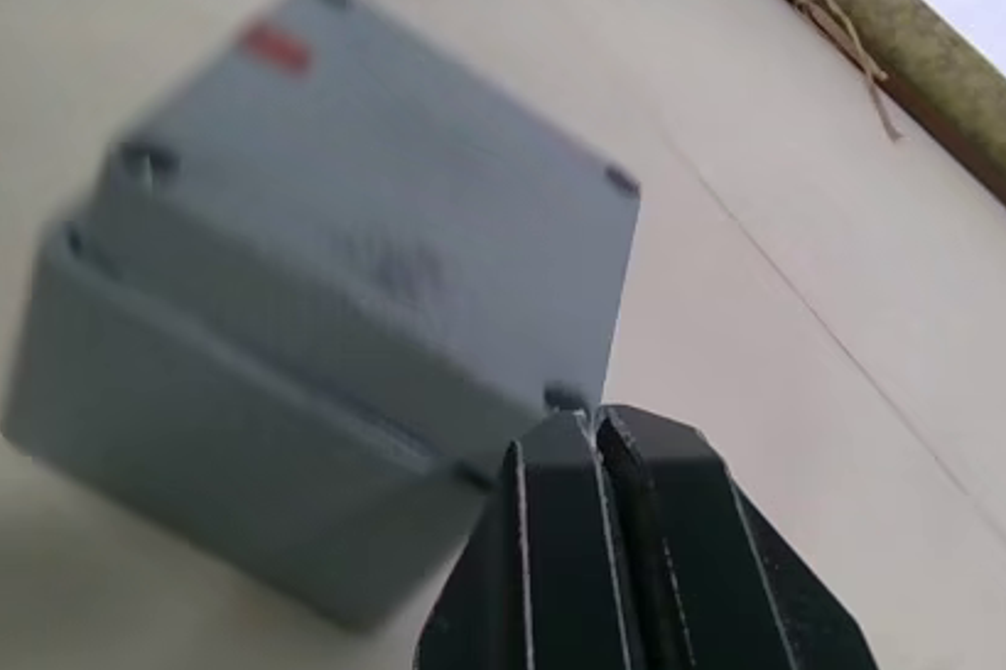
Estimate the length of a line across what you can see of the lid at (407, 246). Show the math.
Real span ≈ 6.5 cm
Edge pixels: (177, 96), (602, 373)
Span in the image = √((602 − 177)² + (373 − 96)²) = 507 px
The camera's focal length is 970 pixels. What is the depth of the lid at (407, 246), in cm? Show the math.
Depth = focal length × real span ÷ span in the image = 970 × 6.5 ÷ 507 = 12.4 cm
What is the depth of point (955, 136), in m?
0.554
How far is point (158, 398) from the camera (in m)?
0.123
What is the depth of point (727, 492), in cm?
7.7
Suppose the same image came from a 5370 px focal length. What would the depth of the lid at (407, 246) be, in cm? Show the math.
Depth = focal length × real span ÷ span in the image = 5370 × 6.5 ÷ 507 = 68.8 cm
